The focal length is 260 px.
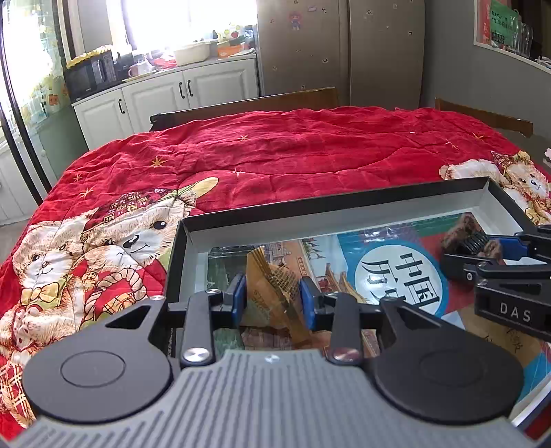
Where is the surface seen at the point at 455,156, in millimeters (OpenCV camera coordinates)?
(277, -94, 309)

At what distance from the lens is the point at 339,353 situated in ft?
0.201

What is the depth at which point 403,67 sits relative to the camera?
3.546 ft

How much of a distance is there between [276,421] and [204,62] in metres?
1.687

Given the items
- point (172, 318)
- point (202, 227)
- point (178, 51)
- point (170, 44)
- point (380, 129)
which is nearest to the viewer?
point (172, 318)

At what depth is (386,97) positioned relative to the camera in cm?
119.0

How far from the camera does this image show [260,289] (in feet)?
0.438

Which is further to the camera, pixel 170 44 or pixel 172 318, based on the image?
pixel 170 44

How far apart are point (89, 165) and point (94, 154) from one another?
1.69 inches

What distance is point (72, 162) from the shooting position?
150.9 centimetres

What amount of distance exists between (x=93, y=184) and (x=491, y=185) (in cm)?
53.7

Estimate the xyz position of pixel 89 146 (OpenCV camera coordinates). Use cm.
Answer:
(-140.7, -55.4, 154.7)

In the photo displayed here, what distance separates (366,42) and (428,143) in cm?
103.3

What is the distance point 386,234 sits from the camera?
0.668ft

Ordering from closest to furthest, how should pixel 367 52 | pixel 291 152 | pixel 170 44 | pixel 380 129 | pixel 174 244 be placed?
pixel 174 244 → pixel 291 152 → pixel 380 129 → pixel 367 52 → pixel 170 44

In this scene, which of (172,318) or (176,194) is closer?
(172,318)

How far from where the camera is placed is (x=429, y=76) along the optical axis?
1.110 metres

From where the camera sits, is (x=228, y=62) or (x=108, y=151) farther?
(x=228, y=62)

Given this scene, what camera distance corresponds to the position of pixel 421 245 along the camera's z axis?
0.191 metres

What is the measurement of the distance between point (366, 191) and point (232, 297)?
0.145 meters

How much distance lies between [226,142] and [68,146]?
190.4 centimetres

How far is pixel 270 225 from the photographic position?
0.662 ft

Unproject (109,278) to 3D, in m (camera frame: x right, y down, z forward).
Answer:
(-0.150, 0.055, 0.196)
